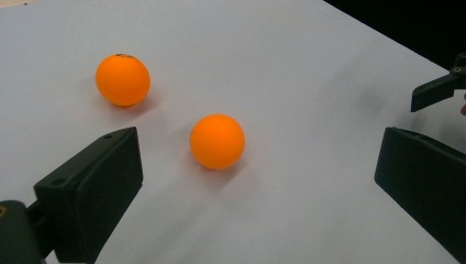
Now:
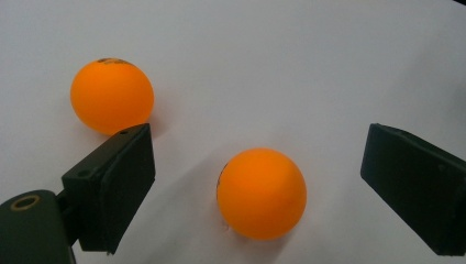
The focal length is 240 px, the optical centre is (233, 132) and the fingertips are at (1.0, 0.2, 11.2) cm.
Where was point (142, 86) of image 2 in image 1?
[142, 74]
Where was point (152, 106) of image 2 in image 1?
[148, 88]
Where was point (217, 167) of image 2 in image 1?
[191, 131]
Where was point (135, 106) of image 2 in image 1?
[137, 88]
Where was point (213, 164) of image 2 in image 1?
[188, 128]
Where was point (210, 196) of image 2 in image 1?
[186, 148]
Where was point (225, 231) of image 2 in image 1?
[195, 168]
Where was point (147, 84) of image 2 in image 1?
[146, 73]
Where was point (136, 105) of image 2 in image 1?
[138, 87]
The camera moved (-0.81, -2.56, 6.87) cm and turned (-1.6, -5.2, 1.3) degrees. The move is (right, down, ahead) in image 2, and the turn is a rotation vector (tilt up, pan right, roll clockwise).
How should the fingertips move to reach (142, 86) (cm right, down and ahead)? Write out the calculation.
Match in image 1: (142, 74)
Lens distortion: small
Corrected for the turn = (142, 74) rotated by (1.6, 5.2, -1.3) degrees = (164, 70)
Disparity in x = 164 - 142 = 22 px
Pixels from centre = 164 - 233 = -69 px
Depth = (focal length * move right - pixels from centre * move ahead) / disparity = (240 * (-0.81) - (-69) * 6.87) / 22 = (-194.4 - (-474.03)) / 22 = 279.63 / 22 = 12.7 cm
Right of the camera = (x - centre x) * depth / focal length = (142 - 233) * 12.7 / 240 = -4.8 cm
Down from the camera = (y - centre y) * depth / focal length = (86 - 132) * 12.7 / 240 = -2.4 cm
From the fingertips = (right, down, depth) - fingertips = (-4.8, -2.4, 12.7) - (1.0, 0.2, 11.2) = (-5.8, -2.6, 1.5) cm
Between the fingers? no
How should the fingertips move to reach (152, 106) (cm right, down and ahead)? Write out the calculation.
Match in image 1: (148, 88)
Lens distortion: small
Corrected for the turn = (148, 88) rotated by (1.6, 5.2, -1.3) degrees = (170, 84)
Disparity in y = 84 - 106 = -22 px
Pixels from centre = 84 - 132 = -48 px
Depth = (focal length * move down - pixels from centre * move ahead) / disparity = (240 * (-2.56) - (-48) * 6.87) / (-22) = (-614.4 - (-329.76)) / (-22) = -284.64 / (-22) = 12.9 cm
Right of the camera = (x - centre x) * depth / focal length = (152 - 233) * 12.9 / 240 = -4.4 cm
Down from the camera = (y - centre y) * depth / focal length = (106 - 132) * 12.9 / 240 = -1.4 cm
From the fingertips = (right, down, depth) - fingertips = (-4.4, -1.4, 12.9) - (1.0, 0.2, 11.2) = (-5.4, -1.6, 1.7) cm
Between the fingers? no
